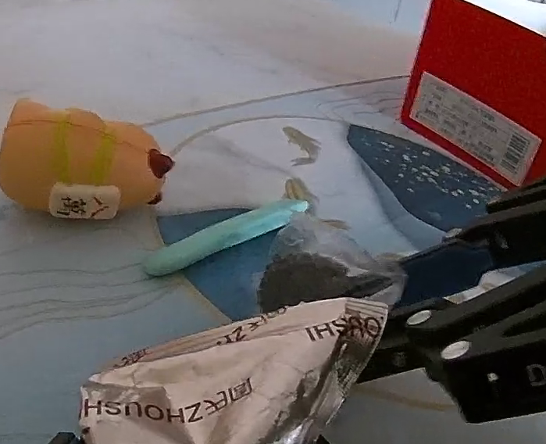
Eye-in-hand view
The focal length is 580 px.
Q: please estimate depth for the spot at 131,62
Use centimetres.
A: 44.0 centimetres
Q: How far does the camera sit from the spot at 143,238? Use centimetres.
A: 25.9 centimetres
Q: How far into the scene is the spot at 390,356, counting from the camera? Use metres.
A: 0.152 metres
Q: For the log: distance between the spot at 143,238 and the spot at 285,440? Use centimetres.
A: 15.4 centimetres
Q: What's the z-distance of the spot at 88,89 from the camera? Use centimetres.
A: 38.5 centimetres
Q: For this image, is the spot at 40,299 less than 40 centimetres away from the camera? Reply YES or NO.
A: YES
